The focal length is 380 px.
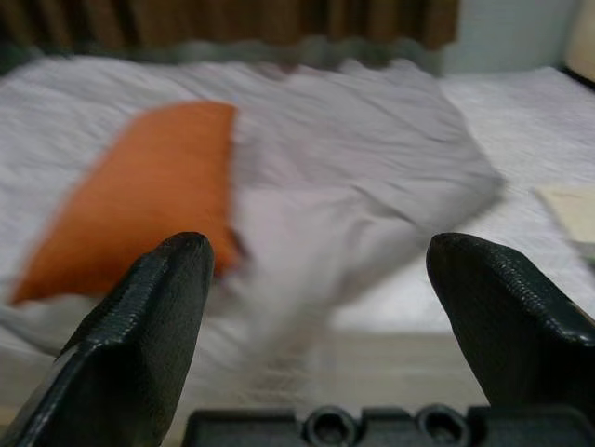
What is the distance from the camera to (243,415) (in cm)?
5.3

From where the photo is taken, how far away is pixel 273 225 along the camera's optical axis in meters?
0.455

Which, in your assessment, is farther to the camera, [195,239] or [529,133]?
[529,133]

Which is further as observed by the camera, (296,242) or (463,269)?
(296,242)

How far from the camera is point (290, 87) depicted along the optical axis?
39.35 inches

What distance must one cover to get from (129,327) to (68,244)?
36.9 cm

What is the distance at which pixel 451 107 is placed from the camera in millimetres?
865

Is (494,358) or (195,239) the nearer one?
(494,358)

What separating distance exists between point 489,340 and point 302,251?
0.347m

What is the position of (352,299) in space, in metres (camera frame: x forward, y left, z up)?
(0.439, -0.063, -0.091)

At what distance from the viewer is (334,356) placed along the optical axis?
44.6 cm

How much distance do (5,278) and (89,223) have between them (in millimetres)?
197

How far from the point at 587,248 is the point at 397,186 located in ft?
0.855

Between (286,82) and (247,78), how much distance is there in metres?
0.115

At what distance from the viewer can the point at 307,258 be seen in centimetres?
41.4

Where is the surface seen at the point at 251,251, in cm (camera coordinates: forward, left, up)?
(42.2, 5.3, -3.4)

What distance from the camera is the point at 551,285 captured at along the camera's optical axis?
0.224 ft

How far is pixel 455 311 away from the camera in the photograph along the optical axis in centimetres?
9.0

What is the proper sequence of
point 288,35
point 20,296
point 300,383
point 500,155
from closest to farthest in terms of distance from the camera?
point 20,296 → point 300,383 → point 500,155 → point 288,35

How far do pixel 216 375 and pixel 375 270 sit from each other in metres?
0.212

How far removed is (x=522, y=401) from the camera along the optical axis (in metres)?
0.066

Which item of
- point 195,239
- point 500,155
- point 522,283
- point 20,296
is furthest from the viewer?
point 500,155

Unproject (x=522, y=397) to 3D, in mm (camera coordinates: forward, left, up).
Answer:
(66, -39, -31)
